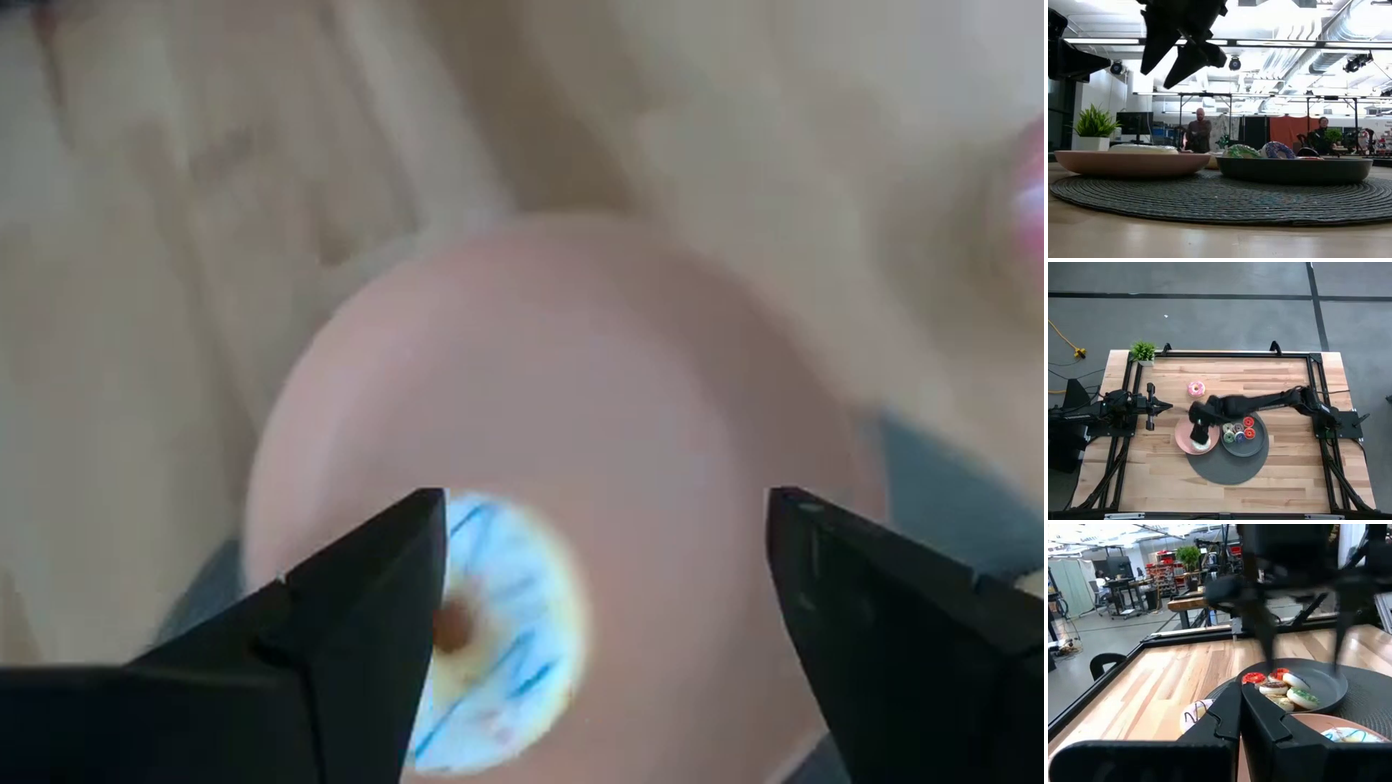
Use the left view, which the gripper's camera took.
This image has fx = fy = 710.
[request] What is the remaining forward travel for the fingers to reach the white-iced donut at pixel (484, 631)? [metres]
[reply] 0.068 m
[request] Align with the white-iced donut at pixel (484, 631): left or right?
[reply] left
